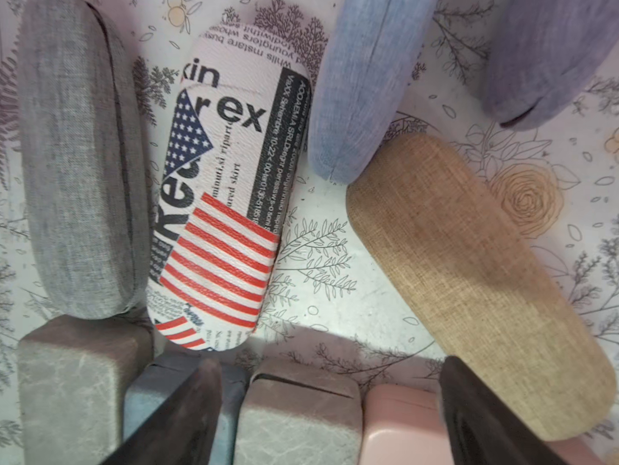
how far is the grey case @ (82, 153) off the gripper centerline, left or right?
12.2 centimetres to the left

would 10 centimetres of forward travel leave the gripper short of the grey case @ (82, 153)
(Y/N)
N

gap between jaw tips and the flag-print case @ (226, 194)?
9.1 centimetres

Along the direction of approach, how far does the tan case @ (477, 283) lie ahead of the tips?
4.9 centimetres

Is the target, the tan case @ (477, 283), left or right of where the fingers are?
right

